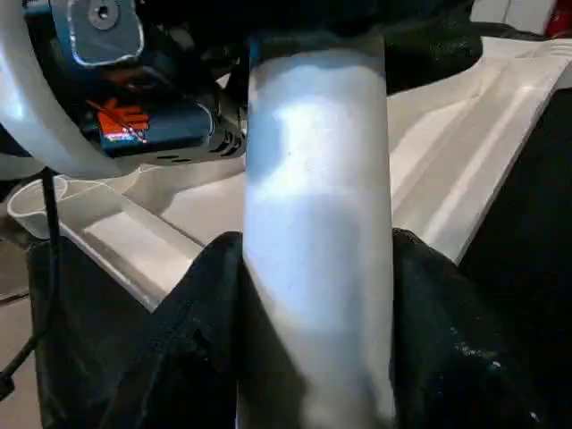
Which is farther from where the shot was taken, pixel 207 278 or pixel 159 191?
pixel 159 191

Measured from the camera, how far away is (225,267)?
8.2 cm

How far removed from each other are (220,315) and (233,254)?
19 mm

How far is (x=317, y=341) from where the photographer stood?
77mm

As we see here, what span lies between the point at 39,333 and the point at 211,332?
0.751ft

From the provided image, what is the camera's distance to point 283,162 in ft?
0.279

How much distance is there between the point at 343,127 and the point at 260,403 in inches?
2.66

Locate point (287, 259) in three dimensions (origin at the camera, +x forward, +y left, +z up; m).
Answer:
(0.081, 0.000, -0.010)

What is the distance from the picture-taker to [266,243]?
84mm

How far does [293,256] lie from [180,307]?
1.05 inches

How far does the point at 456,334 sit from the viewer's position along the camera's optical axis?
63 mm

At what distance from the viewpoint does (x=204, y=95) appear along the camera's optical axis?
87 millimetres

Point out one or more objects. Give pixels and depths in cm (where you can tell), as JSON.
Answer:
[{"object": "leg", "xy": [317, 232], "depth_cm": 8.1}, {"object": "tabletop", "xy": [465, 134]}]

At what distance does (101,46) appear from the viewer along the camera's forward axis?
0.214ft

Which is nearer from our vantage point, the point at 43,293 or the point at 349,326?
the point at 349,326

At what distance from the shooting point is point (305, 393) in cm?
7.7

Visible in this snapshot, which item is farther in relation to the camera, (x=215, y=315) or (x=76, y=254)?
(x=76, y=254)

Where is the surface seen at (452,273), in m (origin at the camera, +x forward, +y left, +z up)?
(0.078, -0.037, -0.012)
